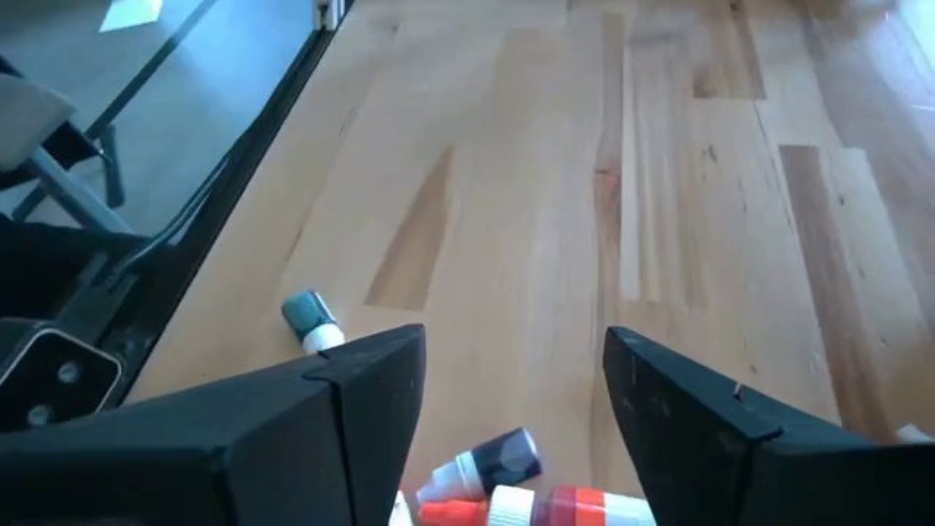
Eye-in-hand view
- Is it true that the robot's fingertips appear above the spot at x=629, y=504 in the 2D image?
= yes
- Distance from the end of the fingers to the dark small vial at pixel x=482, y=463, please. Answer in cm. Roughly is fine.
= 9
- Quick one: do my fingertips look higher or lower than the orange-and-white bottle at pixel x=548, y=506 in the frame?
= higher
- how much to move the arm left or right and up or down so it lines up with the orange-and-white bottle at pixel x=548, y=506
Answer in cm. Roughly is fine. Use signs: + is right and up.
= (1, -7)
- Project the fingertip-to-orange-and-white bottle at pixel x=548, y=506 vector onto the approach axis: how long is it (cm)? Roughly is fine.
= 2
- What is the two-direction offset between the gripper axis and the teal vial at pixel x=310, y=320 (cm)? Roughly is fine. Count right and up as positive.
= (-9, -5)
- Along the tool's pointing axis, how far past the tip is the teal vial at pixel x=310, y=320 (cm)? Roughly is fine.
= 10
